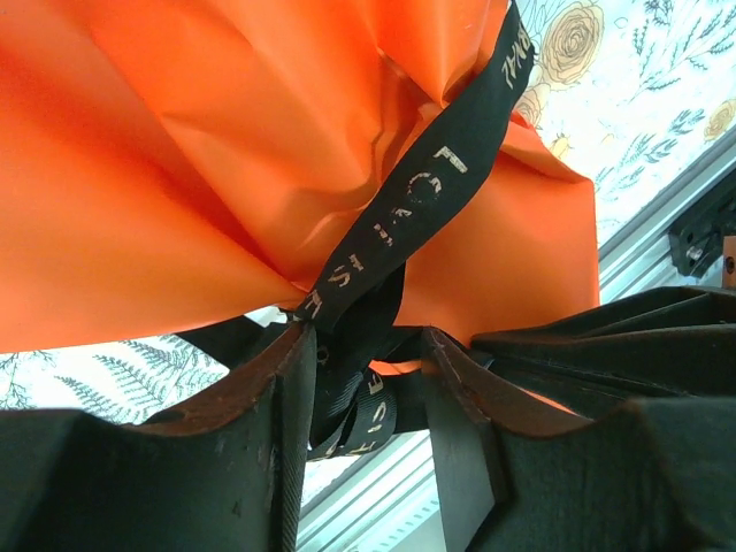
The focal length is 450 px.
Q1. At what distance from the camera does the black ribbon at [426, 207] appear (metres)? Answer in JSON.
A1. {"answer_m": 0.132}

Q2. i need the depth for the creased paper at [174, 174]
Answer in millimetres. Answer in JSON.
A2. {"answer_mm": 129}

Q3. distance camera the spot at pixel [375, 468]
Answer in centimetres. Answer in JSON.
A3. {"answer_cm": 35.7}

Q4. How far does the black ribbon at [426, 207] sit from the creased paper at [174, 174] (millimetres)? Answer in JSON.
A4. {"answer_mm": 73}

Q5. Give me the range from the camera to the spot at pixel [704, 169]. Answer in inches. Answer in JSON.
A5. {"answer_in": 12.8}

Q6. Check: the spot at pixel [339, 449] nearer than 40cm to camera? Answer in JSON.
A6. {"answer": true}

